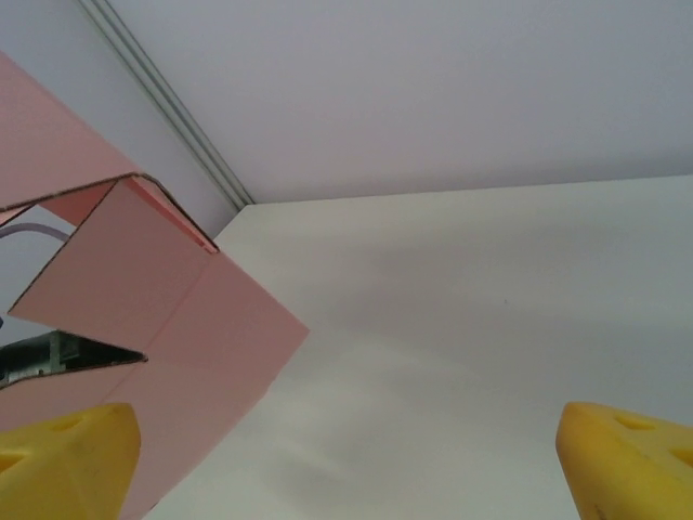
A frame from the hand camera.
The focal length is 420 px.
What lateral correction lines the TCP up with the box at pixel (140, 326)? Round it. Reply in plain English. Answer: 8 cm left to line up with the box at pixel (140, 326).
